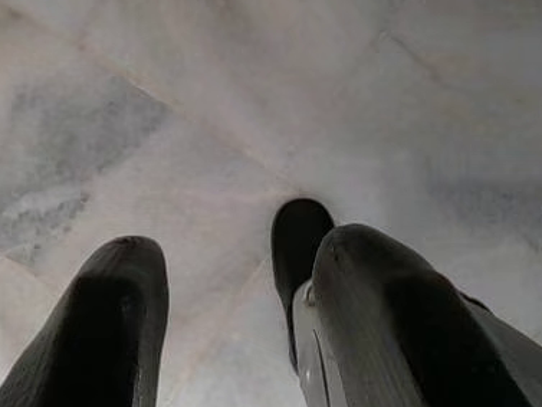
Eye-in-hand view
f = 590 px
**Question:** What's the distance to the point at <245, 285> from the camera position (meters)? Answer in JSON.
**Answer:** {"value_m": 0.660}

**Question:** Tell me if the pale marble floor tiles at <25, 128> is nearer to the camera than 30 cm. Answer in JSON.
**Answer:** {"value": false}

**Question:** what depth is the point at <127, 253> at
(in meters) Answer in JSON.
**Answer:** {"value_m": 0.083}

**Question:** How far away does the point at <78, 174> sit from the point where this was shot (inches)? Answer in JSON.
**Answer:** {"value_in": 26.1}

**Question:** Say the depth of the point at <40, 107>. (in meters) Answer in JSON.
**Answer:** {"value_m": 0.663}

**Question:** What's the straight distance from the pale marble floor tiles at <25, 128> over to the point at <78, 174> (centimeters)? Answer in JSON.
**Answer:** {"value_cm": 8.6}

